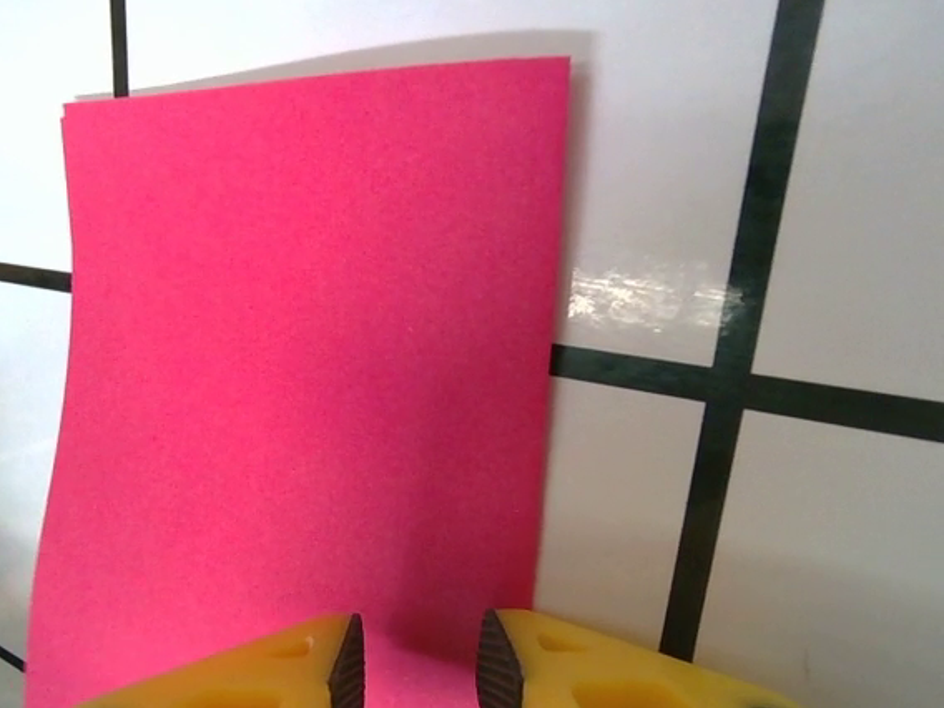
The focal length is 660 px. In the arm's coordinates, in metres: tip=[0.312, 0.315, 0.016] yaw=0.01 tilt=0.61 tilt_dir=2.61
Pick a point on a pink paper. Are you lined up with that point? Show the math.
Pink paper: at (314, 295)
Spot straight below the gripper: (440, 631)
Error right in the picture ≈ -0.020 m
Error up in the picture ≈ 0.049 m
Picture right, in the arm's axes = (cos(yaw), sin(yaw)) = (cos(0.01), sin(0.01)) = (1.000, 0.010)
Picture up, in the arm's axes = (-sin(yaw), cos(yaw)) = (-0.010, 1.000)
Move = error right × picture right + error up × picture up = -0.020 × (1.000, 0.010) + 0.049 × (-0.010, 1.000) = (-0.020, 0.049) m
New position = tip + move = (0.312, 0.315) + (-0.020, 0.049) = (0.292, 0.364) m
Distance to move = √((-0.020)² + 0.049²) = 0.053 m
Lined up (within 0.02 m)? 0.053 ≥ 0.02, so no
